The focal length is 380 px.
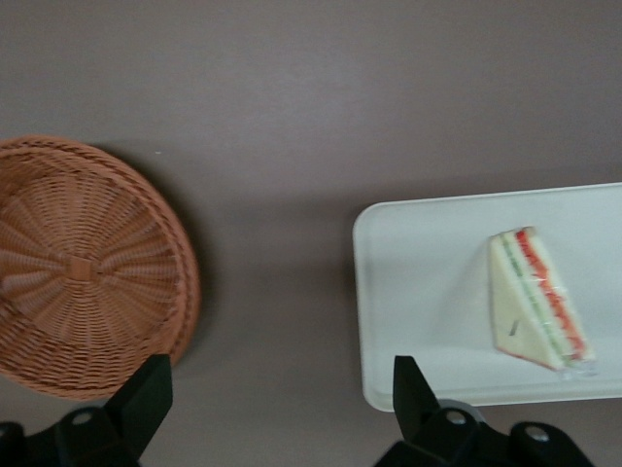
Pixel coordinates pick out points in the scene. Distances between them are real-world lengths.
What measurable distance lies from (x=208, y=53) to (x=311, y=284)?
271mm

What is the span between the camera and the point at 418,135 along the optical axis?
0.397m

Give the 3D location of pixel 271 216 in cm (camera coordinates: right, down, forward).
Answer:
(-4.7, -2.5, 42.4)

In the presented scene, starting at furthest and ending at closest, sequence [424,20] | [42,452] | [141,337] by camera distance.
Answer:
1. [141,337]
2. [424,20]
3. [42,452]

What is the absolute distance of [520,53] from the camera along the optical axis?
37.4 centimetres

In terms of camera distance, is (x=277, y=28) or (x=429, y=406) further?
(x=277, y=28)

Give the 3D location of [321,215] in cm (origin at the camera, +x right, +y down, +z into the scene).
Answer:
(0.8, -2.6, 42.2)

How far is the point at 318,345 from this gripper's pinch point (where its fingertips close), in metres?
0.310

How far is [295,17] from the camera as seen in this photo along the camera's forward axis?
0.374m

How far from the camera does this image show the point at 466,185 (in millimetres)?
408

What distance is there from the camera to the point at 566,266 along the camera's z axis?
1.394 feet

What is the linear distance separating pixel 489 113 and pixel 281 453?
0.491m

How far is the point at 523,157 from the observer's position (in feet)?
1.307

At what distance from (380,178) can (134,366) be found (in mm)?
354

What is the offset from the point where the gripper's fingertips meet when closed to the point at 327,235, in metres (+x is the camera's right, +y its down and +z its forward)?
(0.027, -0.055, 0.264)

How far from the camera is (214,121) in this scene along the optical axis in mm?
400

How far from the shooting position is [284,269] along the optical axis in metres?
0.439

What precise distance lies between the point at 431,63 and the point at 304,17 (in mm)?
136

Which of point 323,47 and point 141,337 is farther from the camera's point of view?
point 141,337

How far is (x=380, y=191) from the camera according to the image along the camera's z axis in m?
0.413

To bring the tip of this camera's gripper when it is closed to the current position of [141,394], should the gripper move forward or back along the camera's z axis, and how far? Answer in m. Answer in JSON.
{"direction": "back", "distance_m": 0.043}

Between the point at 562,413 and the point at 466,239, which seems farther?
the point at 562,413

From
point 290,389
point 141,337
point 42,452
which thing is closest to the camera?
point 42,452

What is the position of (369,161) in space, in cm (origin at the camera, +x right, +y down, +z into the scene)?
(6.0, -8.3, 40.6)

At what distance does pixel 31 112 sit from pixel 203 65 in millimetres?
196

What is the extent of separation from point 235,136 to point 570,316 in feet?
1.239

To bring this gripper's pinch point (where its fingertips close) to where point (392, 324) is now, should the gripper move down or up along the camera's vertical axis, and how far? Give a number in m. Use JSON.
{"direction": "down", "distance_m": 0.050}
